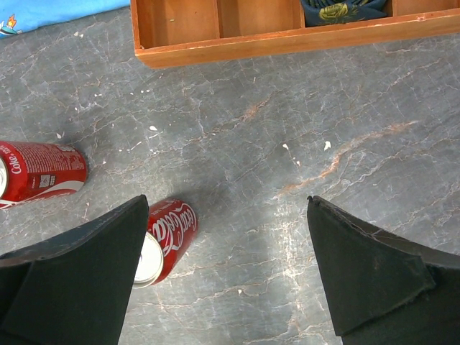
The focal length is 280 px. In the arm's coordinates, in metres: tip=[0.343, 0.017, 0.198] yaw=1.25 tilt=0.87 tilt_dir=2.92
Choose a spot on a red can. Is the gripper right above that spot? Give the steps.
Red can: at (37, 172)
Spot straight below the gripper: (245, 183)
Gap right in the picture ≈ -0.197 m
Gap up in the picture ≈ 0.015 m
Picture right, in the arm's axes = (cos(yaw), sin(yaw)) = (cos(1.25), sin(1.25)) = (0.315, 0.949)
Picture up, in the arm's axes = (-sin(yaw), cos(yaw)) = (-0.949, 0.315)
Move = gap right · picture right + gap up · picture up = -0.197 · (0.315, 0.949) + 0.015 · (-0.949, 0.315) = (-0.076, -0.182) m
Target = tip + move = (0.343, 0.017) + (-0.076, -0.182) = (0.267, -0.165) m
Distance to move = √((-0.076)² + (-0.182)²) = 0.197 m
Lined up (within 0.02 m)? 0.197 ≥ 0.02, so no
